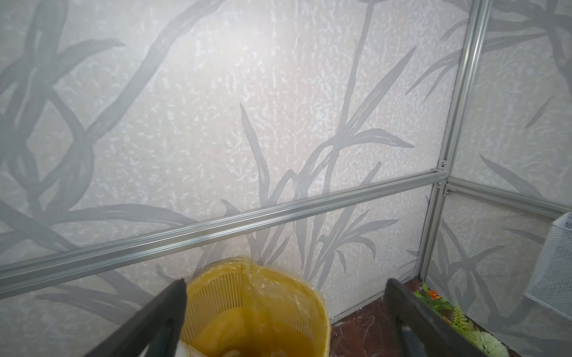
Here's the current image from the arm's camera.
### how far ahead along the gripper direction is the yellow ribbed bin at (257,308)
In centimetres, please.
19.4 cm in the pointing direction.

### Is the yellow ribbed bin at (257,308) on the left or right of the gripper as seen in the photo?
I'd say left.

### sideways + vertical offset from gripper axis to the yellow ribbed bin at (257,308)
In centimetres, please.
Move the gripper 5.4 cm left and 32.1 cm down.

